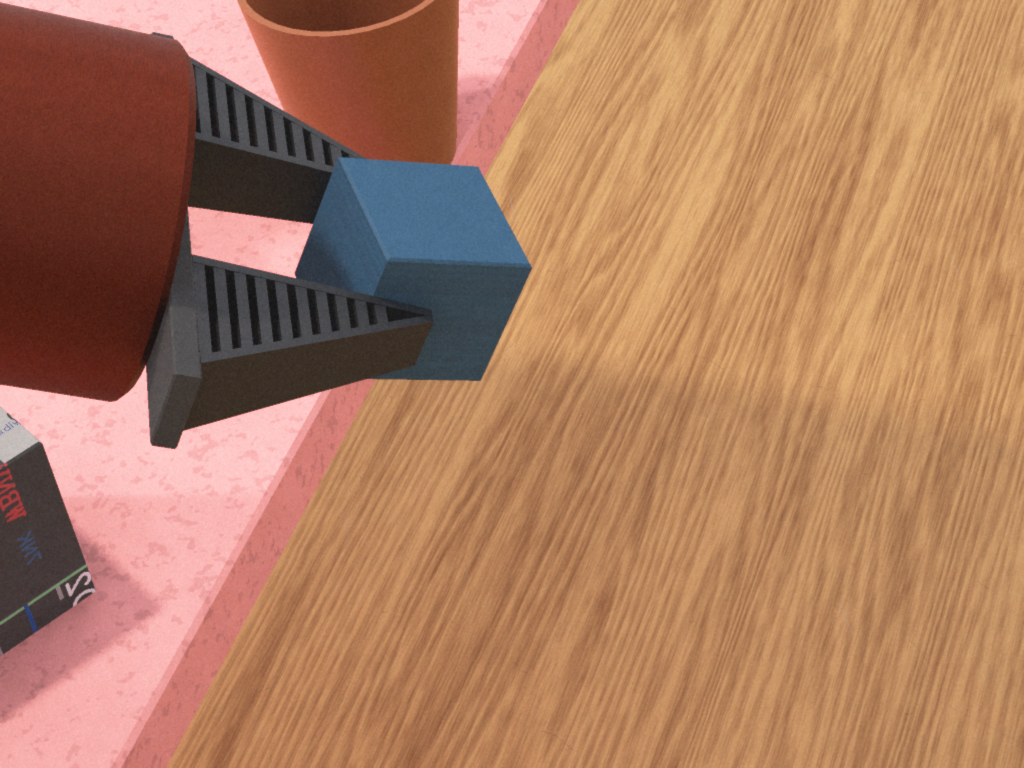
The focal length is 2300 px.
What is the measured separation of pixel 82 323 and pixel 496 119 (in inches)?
19.31

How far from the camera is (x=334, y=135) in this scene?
888 mm

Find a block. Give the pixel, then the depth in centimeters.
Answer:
(422, 255), 52.6 centimeters

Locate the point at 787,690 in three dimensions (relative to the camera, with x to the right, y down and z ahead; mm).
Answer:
(191, 213, 1601)

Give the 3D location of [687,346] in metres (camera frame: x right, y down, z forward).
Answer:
(0.142, -0.030, 1.864)

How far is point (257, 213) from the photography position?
0.56 m

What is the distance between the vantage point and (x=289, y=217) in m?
0.56

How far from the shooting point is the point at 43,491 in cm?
74.0

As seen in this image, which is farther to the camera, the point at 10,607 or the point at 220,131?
the point at 10,607

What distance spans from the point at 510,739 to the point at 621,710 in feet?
0.26

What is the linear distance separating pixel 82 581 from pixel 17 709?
0.05m

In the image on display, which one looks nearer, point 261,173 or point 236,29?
point 261,173

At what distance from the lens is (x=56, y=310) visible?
0.49m

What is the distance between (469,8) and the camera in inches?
39.54

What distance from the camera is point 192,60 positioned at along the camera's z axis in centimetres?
56.8

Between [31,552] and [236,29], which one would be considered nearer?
[31,552]

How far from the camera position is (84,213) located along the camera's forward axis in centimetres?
48.4

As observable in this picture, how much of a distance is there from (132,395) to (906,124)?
1.31 metres
